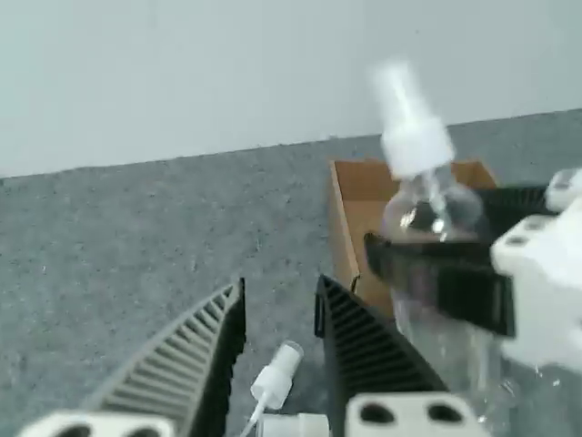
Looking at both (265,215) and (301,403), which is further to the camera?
(265,215)

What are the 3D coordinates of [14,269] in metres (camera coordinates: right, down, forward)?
(-0.222, 0.039, 0.331)

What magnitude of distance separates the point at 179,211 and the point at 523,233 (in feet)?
1.033

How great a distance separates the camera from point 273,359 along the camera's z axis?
0.850ft

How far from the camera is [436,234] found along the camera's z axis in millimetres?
149

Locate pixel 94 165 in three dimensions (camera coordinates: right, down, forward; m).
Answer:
(-0.221, -0.063, 0.463)

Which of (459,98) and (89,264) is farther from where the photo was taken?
(459,98)

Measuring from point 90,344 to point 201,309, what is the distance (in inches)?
8.40

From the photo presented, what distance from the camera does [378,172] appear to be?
0.412 m

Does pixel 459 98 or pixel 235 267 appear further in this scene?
pixel 459 98

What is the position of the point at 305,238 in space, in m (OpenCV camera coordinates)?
(0.012, 0.015, 0.354)

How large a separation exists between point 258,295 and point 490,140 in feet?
1.209

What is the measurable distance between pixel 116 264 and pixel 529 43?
0.525 meters

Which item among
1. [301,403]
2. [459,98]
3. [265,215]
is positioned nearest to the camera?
[301,403]

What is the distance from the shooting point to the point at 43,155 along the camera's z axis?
1.468ft

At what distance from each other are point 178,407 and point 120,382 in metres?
0.015

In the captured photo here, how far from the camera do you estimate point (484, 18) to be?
18.37 inches

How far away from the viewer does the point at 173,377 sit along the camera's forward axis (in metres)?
0.085

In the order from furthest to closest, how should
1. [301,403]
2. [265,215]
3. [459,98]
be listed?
[459,98] → [265,215] → [301,403]

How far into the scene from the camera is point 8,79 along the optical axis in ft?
1.299

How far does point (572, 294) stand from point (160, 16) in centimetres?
41.6

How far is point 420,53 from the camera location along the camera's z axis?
47.4 cm

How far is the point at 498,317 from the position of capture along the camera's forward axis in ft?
0.355
